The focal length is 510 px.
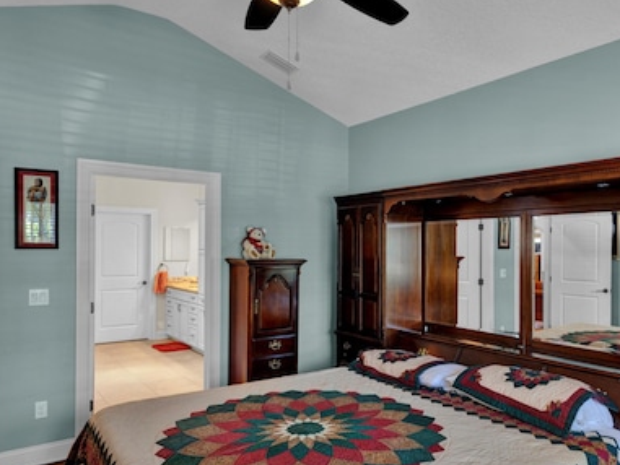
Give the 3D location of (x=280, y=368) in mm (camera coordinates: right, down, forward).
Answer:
(-240, 1195, 4447)

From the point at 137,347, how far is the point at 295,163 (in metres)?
4.22

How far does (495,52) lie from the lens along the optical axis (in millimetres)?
3276

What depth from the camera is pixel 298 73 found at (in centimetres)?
444

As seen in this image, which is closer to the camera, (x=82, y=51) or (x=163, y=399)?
(x=163, y=399)

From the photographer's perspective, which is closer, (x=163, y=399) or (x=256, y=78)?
(x=163, y=399)

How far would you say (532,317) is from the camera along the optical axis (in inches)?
120

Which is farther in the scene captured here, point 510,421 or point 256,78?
point 256,78

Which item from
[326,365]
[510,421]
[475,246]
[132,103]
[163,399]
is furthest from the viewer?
[326,365]

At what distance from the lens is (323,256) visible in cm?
503

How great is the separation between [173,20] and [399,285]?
2.78 metres

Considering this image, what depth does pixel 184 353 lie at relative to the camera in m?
7.08

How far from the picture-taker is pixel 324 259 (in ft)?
16.5

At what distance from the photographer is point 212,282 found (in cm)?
446

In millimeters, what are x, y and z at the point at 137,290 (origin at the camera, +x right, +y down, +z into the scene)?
(-2584, 903, 8121)

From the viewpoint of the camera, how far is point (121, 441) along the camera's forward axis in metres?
2.31

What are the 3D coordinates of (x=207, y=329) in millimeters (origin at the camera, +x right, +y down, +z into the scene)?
(-857, 840, 4462)

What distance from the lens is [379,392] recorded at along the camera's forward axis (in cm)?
293

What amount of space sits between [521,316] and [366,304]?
143 centimetres

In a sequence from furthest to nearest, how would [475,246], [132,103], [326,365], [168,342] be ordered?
[168,342], [326,365], [132,103], [475,246]

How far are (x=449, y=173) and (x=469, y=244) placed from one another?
2.18 feet

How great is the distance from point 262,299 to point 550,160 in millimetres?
2514

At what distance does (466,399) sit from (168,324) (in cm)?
618
